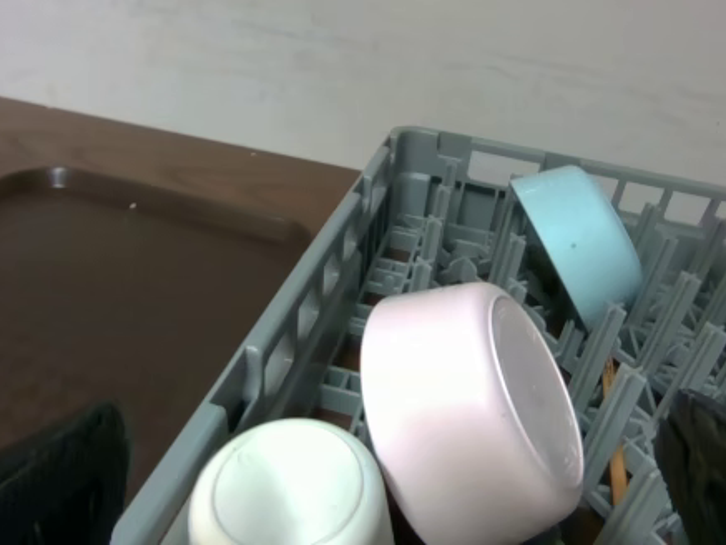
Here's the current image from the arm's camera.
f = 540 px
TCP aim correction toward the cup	left: 0.032m, then down: 0.064m
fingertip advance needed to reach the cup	0.046m
